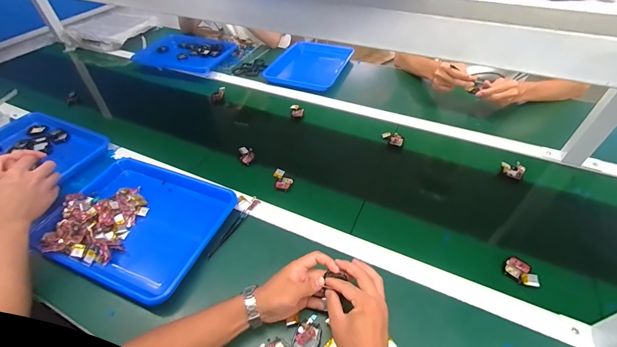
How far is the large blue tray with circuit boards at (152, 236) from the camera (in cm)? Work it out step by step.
Edge pixels: (59, 202), (190, 269)
True size: about 30.1 cm
Size in pixels = sqrt((190 - 59)^2 + (269 - 202)^2) = 147 px
Focal length: about 290 px
Depth = focal length * true size / size in pixels = 290 * 30.1 / 147 = 59.4 cm
